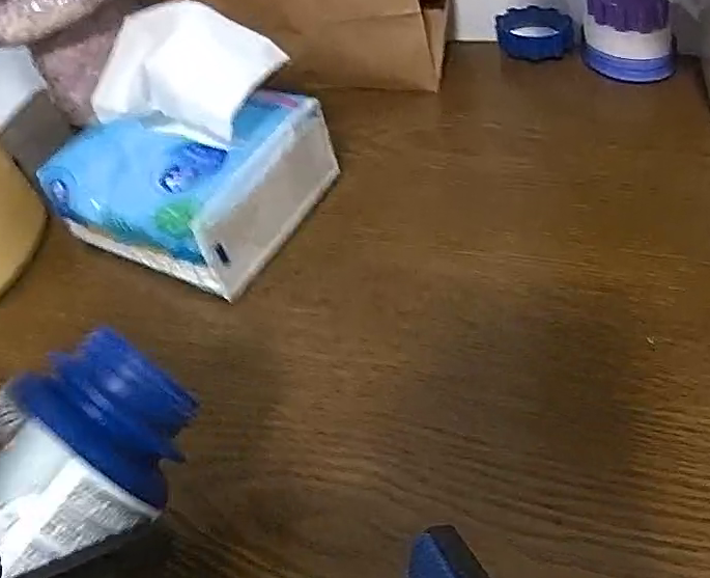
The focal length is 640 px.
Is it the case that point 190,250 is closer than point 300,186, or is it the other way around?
point 190,250

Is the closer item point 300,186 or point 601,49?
point 300,186

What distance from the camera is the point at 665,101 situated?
0.346 metres

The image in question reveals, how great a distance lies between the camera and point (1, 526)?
141 millimetres

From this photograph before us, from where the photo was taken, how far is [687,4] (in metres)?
0.355

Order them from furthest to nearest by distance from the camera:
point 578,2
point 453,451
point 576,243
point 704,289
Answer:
point 578,2
point 576,243
point 704,289
point 453,451

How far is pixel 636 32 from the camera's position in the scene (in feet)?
1.126

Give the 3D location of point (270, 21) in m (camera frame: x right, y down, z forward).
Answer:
(-0.049, -0.180, 0.399)

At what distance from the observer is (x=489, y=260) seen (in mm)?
291

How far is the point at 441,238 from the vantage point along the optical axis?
1.006 feet

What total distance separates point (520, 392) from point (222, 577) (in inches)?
5.27

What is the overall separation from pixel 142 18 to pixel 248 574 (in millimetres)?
292

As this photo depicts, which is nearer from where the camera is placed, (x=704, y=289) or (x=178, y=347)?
(x=704, y=289)

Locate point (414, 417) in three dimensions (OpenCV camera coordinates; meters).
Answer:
(0.024, 0.049, 0.245)

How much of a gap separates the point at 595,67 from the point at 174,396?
33.8cm

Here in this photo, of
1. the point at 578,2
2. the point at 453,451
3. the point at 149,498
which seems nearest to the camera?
the point at 149,498

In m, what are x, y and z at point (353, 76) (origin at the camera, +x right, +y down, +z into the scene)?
(0.004, -0.139, 0.405)

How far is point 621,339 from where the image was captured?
9.78 inches

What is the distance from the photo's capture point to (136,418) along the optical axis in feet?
0.537

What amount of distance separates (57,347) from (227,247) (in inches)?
4.47

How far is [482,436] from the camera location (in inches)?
9.21

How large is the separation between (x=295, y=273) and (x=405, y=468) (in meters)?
0.119

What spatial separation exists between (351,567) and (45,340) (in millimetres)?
215
